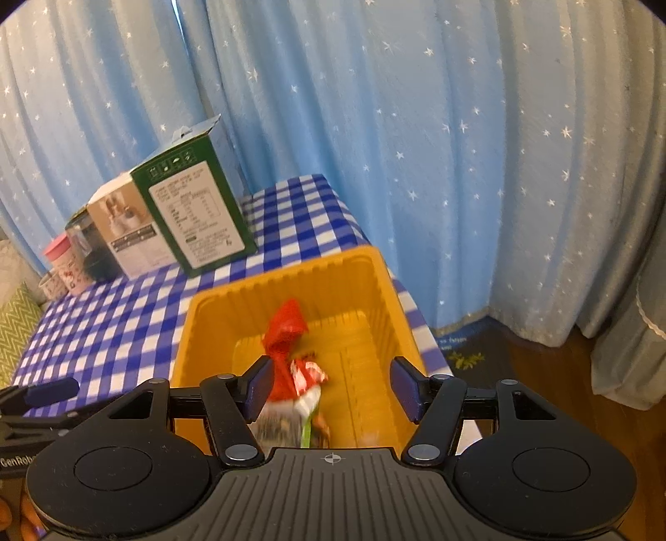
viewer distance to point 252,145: 628 mm
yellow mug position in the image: No yellow mug visible
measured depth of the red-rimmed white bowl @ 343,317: Can't see any red-rimmed white bowl
